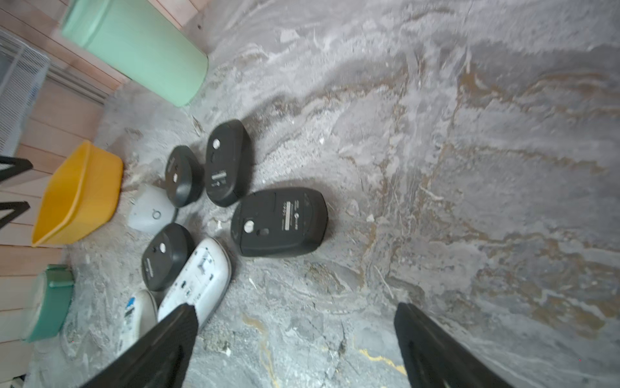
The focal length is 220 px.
In a mirror-image copy of the picture, is the grey mouse at 150,212 farther left than the black mouse at 280,222?
No.
If a robot asked for the rightmost of the black mouse at 280,222 and the grey mouse at 150,212 picked the black mouse at 280,222, did it make a mistake?
No.
Scanning the gripper right-to-left across the camera view, does it line up with the white mouse at 197,278 after or before crossing where it is now?
After.
Turn the image a quarter turn anticlockwise: which of the grey mouse at 150,212 or the white mouse at 197,278 is then nearer the left-hand edge?
The grey mouse.
